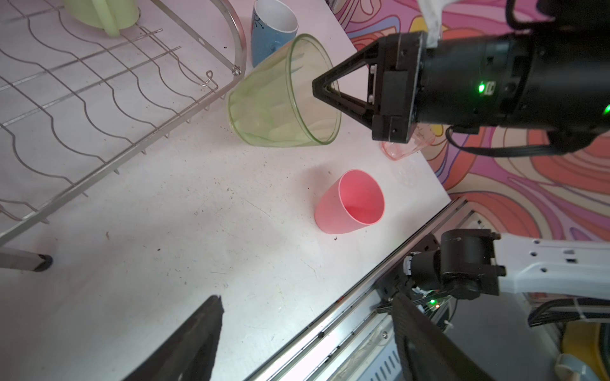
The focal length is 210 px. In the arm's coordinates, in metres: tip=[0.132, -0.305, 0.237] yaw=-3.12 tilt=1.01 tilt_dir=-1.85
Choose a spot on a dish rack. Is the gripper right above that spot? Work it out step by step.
Dish rack: at (96, 94)
Spot straight below the gripper: (229, 306)
Gap right in the picture ≈ -0.222 m
Gap up in the picture ≈ 0.253 m
Picture right, in the arm's axes = (cos(yaw), sin(yaw)) = (cos(-3.12), sin(-3.12)) = (-1.000, -0.022)
Picture up, in the arm's axes = (-sin(yaw), cos(yaw)) = (0.022, -1.000)
Move = gap right × picture right + gap up × picture up = -0.222 × (-1.000, -0.022) + 0.253 × (0.022, -1.000) = (0.228, -0.248) m
New position = tip + move = (0.132, -0.305) + (0.228, -0.248) = (0.360, -0.553) m
Distance to move = √(0.228² + (-0.248)²) = 0.337 m
Lined up (within 0.02 m)? 0.337 ≥ 0.02, so no
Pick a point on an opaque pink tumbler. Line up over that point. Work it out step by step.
Opaque pink tumbler: at (342, 212)
Spot straight below the gripper: (229, 306)
Gap right in the picture ≈ 0.116 m
Gap up in the picture ≈ 0.106 m
Picture right, in the arm's axes = (cos(yaw), sin(yaw)) = (cos(-3.12), sin(-3.12)) = (-1.000, -0.022)
Picture up, in the arm's axes = (-sin(yaw), cos(yaw)) = (0.022, -1.000)
Move = gap right × picture right + gap up × picture up = 0.116 × (-1.000, -0.022) + 0.106 × (0.022, -1.000) = (-0.114, -0.109) m
New position = tip + move = (0.132, -0.305) + (-0.114, -0.109) = (0.018, -0.414) m
Distance to move = √((-0.114)² + (-0.109)²) = 0.158 m
Lined up already (within 0.02 m)? 0.158 ≥ 0.02, so no
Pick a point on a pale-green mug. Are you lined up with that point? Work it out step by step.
Pale-green mug: at (111, 15)
Spot straight below the gripper: (229, 306)
Gap right in the picture ≈ -0.197 m
Gap up in the picture ≈ 0.294 m
Picture right, in the arm's axes = (cos(yaw), sin(yaw)) = (cos(-3.12), sin(-3.12)) = (-1.000, -0.022)
Picture up, in the arm's axes = (-sin(yaw), cos(yaw)) = (0.022, -1.000)
Move = gap right × picture right + gap up × picture up = -0.197 × (-1.000, -0.022) + 0.294 × (0.022, -1.000) = (0.203, -0.290) m
New position = tip + move = (0.132, -0.305) + (0.203, -0.290) = (0.335, -0.595) m
Distance to move = √(0.203² + (-0.290)²) = 0.354 m
Lined up (within 0.02 m)? 0.354 ≥ 0.02, so no
